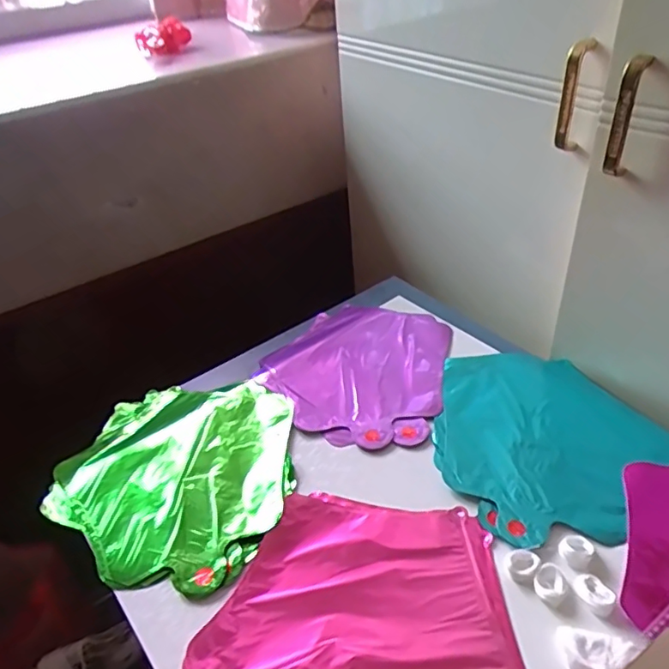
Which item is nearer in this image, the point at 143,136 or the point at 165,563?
the point at 165,563

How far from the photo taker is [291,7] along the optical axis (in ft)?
3.76

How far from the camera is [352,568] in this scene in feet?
1.56

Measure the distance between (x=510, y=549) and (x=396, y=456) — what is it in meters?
0.14

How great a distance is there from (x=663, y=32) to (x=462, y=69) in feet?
2.25

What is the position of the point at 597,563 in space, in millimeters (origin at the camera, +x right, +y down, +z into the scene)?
(216, 188, 455)

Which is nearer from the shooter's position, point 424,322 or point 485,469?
point 485,469

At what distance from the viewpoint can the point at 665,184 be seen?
52.3 centimetres

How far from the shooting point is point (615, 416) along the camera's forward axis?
620 millimetres

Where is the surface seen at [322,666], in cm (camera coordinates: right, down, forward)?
(-0.9, 24.6, 41.1)

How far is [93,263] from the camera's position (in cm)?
120.4

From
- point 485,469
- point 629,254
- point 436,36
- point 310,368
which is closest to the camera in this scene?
point 485,469

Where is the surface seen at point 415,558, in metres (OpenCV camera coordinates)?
(0.070, 0.193, 0.476)

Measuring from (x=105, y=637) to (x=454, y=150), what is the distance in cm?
109.7

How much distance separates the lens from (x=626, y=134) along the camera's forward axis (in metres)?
0.50

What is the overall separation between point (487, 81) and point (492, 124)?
0.09 m

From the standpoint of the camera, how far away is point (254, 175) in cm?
120.5

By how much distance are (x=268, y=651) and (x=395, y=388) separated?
309mm

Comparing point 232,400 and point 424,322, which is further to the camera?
point 424,322

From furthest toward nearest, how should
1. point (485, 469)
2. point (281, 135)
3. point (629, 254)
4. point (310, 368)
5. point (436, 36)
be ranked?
point (281, 135) → point (436, 36) → point (310, 368) → point (629, 254) → point (485, 469)

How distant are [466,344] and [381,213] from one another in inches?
20.51

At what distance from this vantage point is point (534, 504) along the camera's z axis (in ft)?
1.66

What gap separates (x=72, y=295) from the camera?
91.9 centimetres
